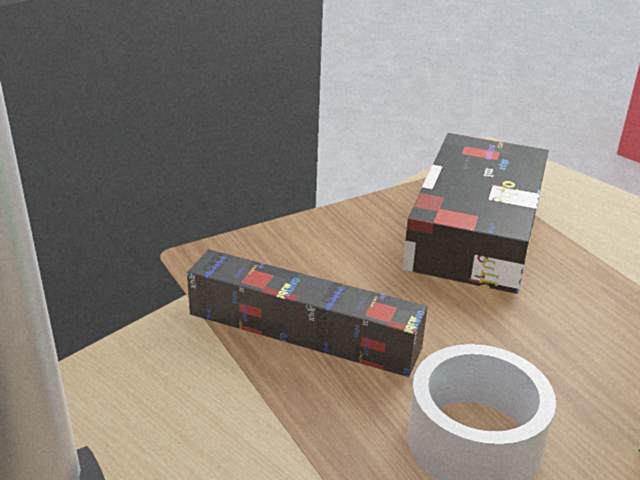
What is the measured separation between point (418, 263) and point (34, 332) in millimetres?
469

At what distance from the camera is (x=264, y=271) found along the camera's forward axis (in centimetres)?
68.6

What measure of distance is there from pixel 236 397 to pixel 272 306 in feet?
0.26

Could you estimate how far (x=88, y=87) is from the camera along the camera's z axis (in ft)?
3.02

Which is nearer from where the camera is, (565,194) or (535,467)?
(535,467)

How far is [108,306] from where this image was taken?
42.43 inches

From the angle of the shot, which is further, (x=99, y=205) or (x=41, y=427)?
(x=99, y=205)

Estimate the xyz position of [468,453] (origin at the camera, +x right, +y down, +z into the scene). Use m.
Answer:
(0.096, 0.138, 0.542)

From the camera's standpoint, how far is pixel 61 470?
37.5cm

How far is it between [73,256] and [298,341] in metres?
0.43

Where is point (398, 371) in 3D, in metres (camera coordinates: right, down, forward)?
(0.061, 0.102, 0.652)

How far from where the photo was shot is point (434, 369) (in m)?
0.59

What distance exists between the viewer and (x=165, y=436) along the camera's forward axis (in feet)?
1.95

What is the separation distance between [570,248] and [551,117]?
2.36m

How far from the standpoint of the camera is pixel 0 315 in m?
0.33

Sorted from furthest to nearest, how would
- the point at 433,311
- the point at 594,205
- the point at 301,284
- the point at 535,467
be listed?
the point at 594,205, the point at 433,311, the point at 301,284, the point at 535,467

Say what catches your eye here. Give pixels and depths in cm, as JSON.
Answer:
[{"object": "box", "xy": [476, 213], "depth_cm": 75.1}]

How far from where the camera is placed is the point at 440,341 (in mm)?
689
